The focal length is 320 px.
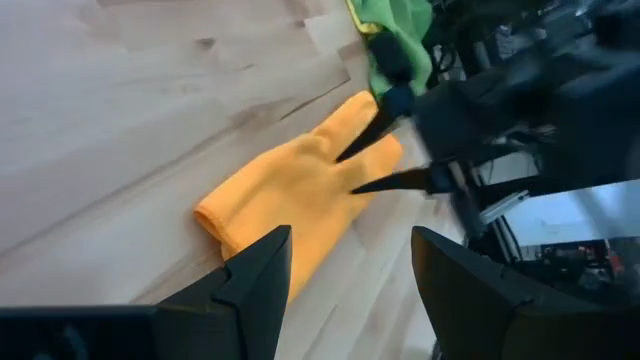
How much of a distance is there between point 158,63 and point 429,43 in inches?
22.08

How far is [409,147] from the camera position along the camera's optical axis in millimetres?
524

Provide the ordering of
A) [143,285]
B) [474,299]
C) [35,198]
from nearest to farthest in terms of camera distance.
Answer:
1. [474,299]
2. [35,198]
3. [143,285]

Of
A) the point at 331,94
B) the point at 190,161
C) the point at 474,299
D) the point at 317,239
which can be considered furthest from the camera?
the point at 331,94

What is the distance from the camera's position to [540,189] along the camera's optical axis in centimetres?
64.4

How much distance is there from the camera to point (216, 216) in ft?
0.715

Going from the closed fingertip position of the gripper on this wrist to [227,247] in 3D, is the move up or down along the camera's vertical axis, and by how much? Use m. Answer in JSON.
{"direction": "down", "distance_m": 0.026}

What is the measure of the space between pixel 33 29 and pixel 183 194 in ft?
0.389

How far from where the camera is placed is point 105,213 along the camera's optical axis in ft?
0.592

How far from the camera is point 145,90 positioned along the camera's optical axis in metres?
0.213

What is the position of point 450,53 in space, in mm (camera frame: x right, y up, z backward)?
(267, 271, -671)

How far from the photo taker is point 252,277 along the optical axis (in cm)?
6.9

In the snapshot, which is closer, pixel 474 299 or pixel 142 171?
pixel 474 299

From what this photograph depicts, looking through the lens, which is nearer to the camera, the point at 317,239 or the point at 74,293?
the point at 74,293

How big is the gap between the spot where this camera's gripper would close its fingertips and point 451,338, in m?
0.042

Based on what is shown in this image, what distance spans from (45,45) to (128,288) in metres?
0.142

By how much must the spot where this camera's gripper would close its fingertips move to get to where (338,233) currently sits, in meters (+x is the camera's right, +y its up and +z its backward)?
(0.005, -0.030, -0.208)

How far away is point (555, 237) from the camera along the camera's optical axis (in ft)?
12.167

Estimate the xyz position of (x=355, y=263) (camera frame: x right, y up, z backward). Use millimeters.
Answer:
(35, -86, -347)

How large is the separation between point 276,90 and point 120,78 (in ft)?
0.454

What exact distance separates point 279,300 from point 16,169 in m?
0.158

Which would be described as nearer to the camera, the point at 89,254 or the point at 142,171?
the point at 89,254

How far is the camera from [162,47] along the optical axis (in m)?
0.229

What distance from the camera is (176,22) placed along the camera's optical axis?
0.242 meters

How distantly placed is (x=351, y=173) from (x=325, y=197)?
48 mm

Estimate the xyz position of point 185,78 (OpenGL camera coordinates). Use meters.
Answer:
(-0.101, 0.077, -0.238)

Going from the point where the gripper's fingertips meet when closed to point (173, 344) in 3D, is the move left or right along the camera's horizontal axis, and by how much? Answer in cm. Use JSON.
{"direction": "left", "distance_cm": 2.8}
